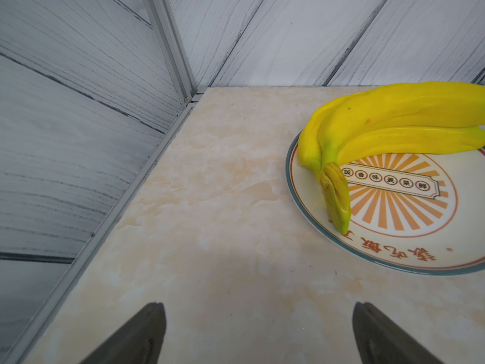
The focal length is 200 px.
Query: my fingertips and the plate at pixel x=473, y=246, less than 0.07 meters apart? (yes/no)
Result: No
